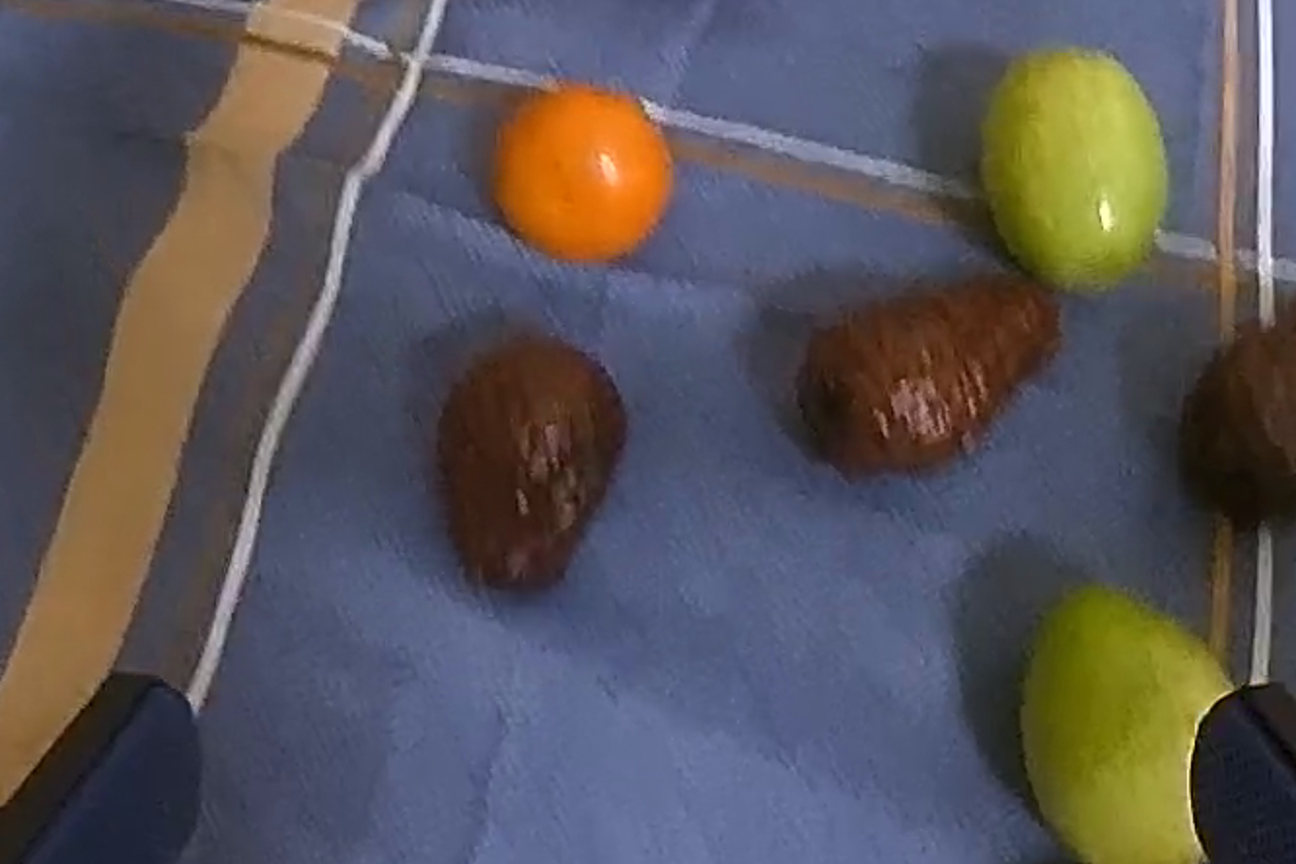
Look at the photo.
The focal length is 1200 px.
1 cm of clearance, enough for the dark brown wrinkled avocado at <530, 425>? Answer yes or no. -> No
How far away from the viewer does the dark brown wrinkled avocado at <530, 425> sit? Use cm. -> Depth: 20 cm.
